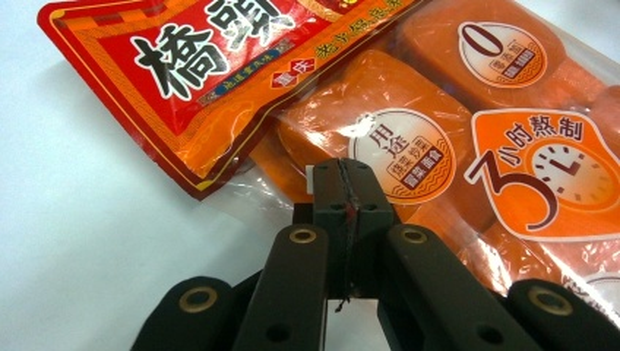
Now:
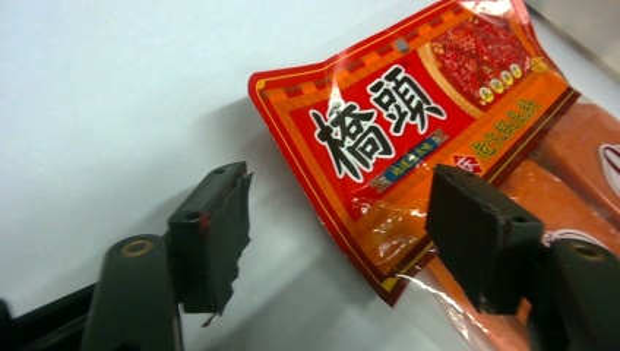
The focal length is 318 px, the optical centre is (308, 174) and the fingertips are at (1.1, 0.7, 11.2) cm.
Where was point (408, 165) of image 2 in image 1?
[241, 78]
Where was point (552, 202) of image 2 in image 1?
[388, 85]
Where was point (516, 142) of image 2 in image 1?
[363, 37]
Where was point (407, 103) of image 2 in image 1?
[250, 17]
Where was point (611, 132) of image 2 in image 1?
[480, 9]
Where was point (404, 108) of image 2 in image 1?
[245, 24]
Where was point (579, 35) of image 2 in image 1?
out of view
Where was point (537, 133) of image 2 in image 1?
[389, 25]
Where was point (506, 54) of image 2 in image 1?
out of view
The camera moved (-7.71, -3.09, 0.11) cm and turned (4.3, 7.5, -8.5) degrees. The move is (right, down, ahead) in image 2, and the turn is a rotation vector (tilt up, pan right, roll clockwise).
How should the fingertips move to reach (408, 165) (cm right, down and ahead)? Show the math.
Match in image 1: (241, 78)
Lens distortion: small
Without the rotation = (241, 78) rotated by (-4.3, -7.5, 8.5) degrees = (212, 89)
Parallax in x = 212 − 408 = -196 px
Pixels from centre = 212 − 308 = -96 px
Depth = (focal length × move right − pixels from centre × move ahead) ÷ parallax = (318 × (-7.71) − (-96) × 0.11) ÷ (-196) = (-2451.78 − (-10.56)) ÷ (-196) = -2441.22 ÷ (-196) = 12.5 cm
Right of the camera = (x − centre x) × depth ÷ focal length = (408 − 308) × 12.5 ÷ 318 = 3.9 cm
Down from the camera = (y − centre y) × depth ÷ focal length = (165 − 174) × 12.5 ÷ 318 = -0.4 cm
Offset = (right, down, depth) − fingertips = (3.9, -0.4, 12.5) − (1.1, 0.7, 11.2) = (2.8, -1.1, 1.3) cm
Would closing now pinch that exact spot? maybe
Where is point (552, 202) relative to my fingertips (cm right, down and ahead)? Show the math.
Match in image 1: (388, 85)
Lens distortion: small
Without the rotation = (388, 85) rotated by (-4.3, -7.5, 8.5) degrees = (354, 121)
Parallax in x = 354 − 552 = -198 px
Pixels from centre = 354 − 308 = 46 px
Depth = (focal length × move right − pixels from centre × move ahead) ÷ parallax = (318 × (-7.71) − 46 × 0.11) ÷ (-198) = (-2451.78 − 5.06) ÷ (-198) = -2456.84 ÷ (-198) = 12.4 cm
Right of the camera = (x − centre x) × depth ÷ focal length = (552 − 308) × 12.4 ÷ 318 = 9.5 cm
Down from the camera = (y − centre y) × depth ÷ focal length = (202 − 174) × 12.4 ÷ 318 = 1.1 cm
Offset = (right, down, depth) − fingertips = (9.5, 1.1, 12.4) − (1.1, 0.7, 11.2) = (8.4, 0.4, 1.2) cm
Would closing now pinch that exact spot? no
